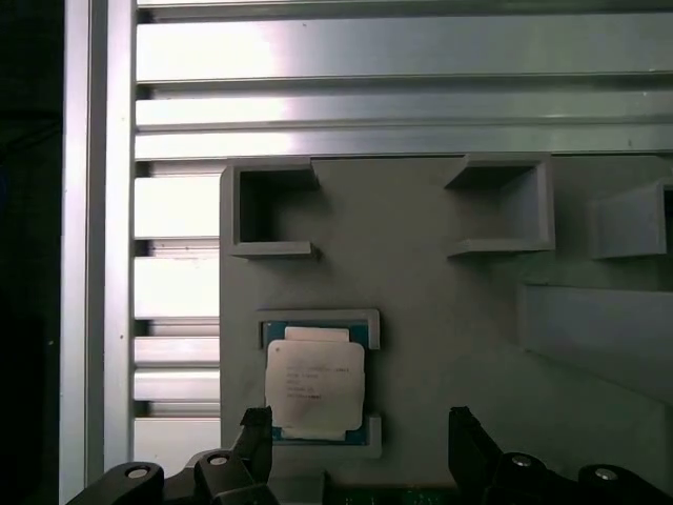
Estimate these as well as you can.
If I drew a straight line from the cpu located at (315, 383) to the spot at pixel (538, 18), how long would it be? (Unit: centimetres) 21 centimetres
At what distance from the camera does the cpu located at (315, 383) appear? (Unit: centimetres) 18 centimetres
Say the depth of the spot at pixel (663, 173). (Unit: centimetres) 20 centimetres
